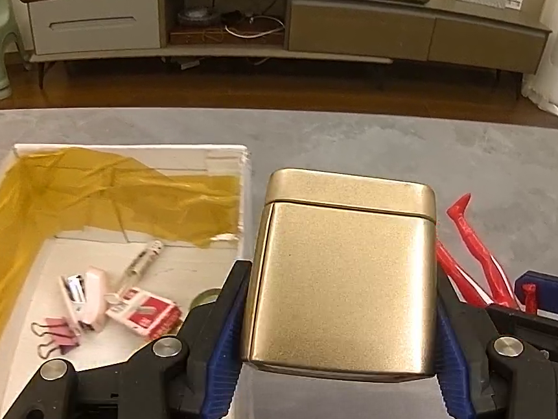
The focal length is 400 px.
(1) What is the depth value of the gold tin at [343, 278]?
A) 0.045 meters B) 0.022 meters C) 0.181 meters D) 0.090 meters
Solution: D
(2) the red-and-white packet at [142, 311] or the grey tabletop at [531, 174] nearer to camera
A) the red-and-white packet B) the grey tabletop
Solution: A
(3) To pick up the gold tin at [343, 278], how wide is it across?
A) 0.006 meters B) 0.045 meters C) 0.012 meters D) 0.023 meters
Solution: B
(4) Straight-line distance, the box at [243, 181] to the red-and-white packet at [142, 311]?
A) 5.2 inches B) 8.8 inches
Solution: A
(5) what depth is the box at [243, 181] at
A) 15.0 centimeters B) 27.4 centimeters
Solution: B
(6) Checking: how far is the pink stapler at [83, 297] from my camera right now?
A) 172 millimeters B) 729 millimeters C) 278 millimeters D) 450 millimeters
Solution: C
